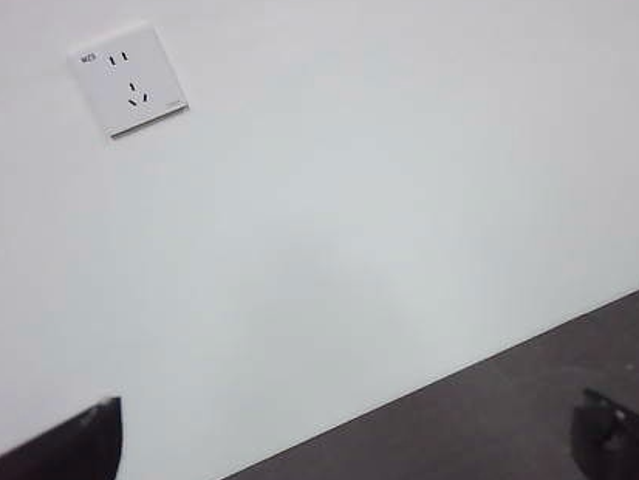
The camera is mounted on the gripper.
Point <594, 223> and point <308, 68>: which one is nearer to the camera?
Closer: point <308, 68>
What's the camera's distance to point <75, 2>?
It's about 75.2 cm away.
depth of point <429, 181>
Around 87.1 cm.
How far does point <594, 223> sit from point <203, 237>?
Straight line: 51.7 cm.
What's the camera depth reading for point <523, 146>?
The camera is 87.9 cm from point <523, 146>.
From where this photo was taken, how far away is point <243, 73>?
Roughly 79.8 cm.
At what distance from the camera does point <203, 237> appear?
Maybe 84.3 cm.
